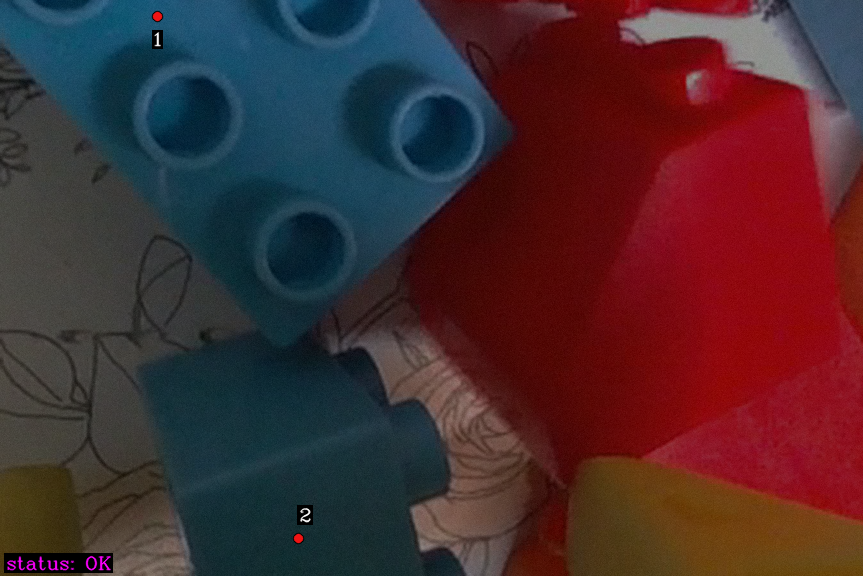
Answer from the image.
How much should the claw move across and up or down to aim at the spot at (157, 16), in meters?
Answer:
0.015m left, 0.044m up
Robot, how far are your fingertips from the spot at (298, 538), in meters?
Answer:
0.017m
